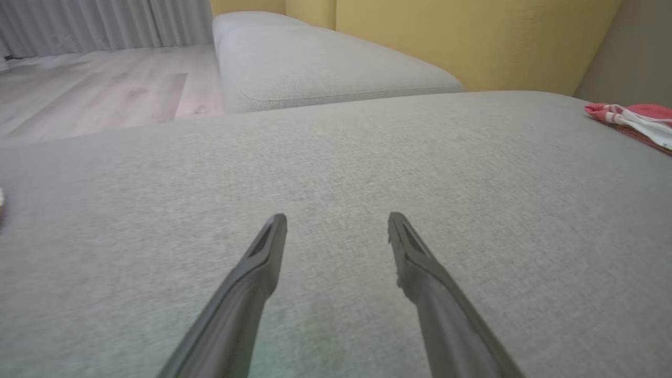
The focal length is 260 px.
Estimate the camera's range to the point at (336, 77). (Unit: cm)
53.4
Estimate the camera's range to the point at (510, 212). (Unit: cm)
16.1
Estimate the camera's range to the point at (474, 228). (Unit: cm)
14.9
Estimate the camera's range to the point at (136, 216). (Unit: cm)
14.9
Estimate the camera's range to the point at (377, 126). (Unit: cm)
25.5
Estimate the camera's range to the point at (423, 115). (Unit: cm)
28.5
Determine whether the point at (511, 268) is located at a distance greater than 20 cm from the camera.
no
